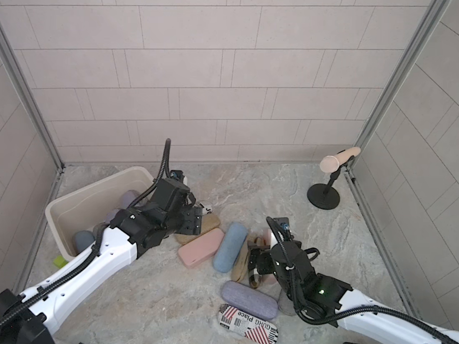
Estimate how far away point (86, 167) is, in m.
1.208
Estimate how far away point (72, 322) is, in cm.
83.1
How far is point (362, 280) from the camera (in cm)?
91.4
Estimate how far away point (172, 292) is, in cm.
89.2
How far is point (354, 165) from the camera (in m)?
1.243
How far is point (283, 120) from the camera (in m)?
1.121
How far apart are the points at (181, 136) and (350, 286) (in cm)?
78.2
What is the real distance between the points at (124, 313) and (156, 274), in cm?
14.0
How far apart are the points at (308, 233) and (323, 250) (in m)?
0.069
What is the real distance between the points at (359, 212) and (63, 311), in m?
1.012
